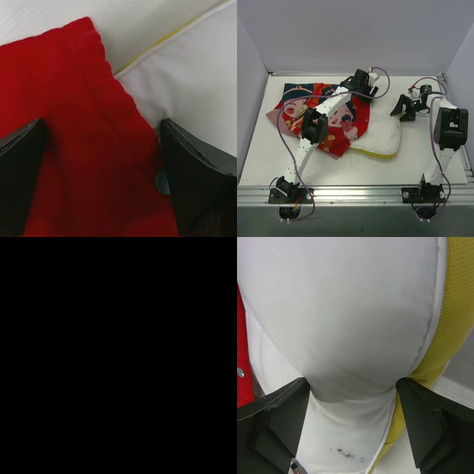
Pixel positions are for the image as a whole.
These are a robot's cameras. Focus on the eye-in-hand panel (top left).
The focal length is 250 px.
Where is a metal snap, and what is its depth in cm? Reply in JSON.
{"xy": [162, 181], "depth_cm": 14.8}
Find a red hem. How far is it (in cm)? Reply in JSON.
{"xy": [69, 105], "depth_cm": 15.7}
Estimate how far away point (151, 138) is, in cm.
15.3
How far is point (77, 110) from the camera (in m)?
0.156
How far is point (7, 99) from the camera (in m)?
0.155
